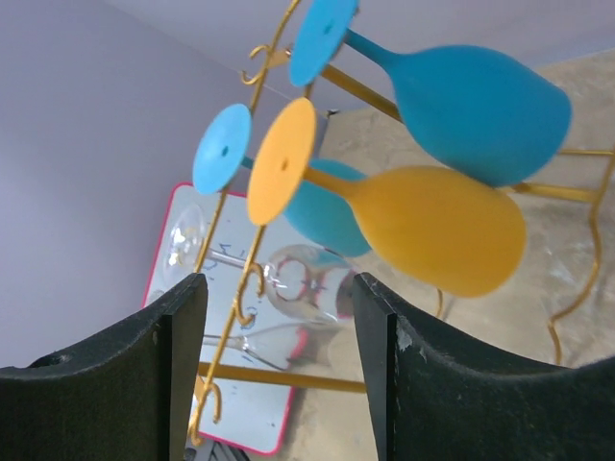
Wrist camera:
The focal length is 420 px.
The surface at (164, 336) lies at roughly 93 mm from the camera.
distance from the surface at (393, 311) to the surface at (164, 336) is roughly 55 mm
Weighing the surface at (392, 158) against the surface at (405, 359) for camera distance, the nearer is the surface at (405, 359).
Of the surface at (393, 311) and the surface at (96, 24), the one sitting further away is the surface at (96, 24).
